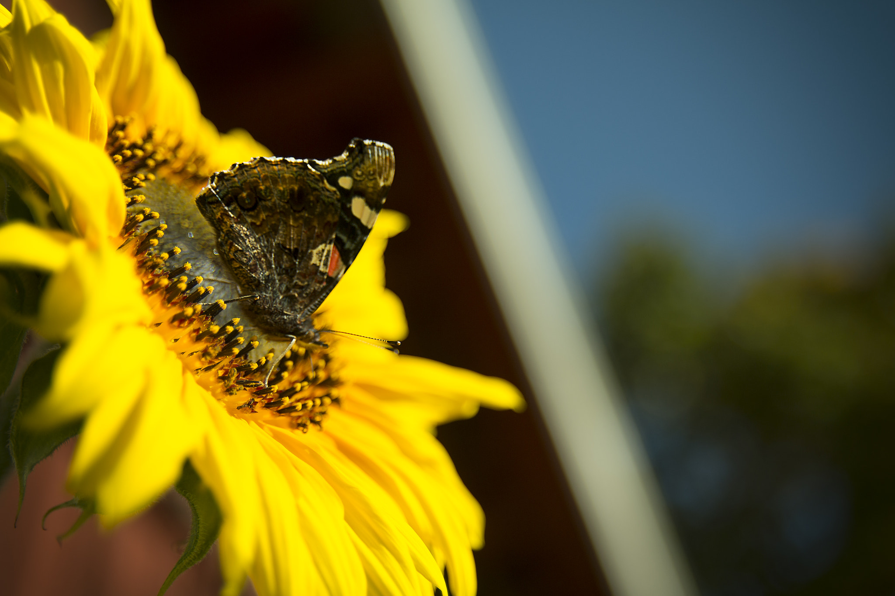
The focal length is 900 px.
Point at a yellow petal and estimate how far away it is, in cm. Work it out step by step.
Position in the image: (135, 443)
Opposite edges: (98, 509), (180, 363)
Span in the image = √((180 - 98)² + (509 - 363)²) = 167 px
Physical span ≈ 2.0 cm
Depth = focal length × physical span / span in the image = 900 × 2.0 / 167 = 10.8 cm
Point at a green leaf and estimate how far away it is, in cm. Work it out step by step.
Position in the image: (30, 438)
Opposite edges: (16, 518), (46, 354)
Span in the image = √((46 - 16)² + (518 - 354)²) = 167 px
Physical span ≈ 2.3 cm
Depth = focal length × physical span / span in the image = 900 × 2.3 / 167 = 12.4 cm
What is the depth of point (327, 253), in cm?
17.1
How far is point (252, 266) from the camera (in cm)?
16.4
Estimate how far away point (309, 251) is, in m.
0.17
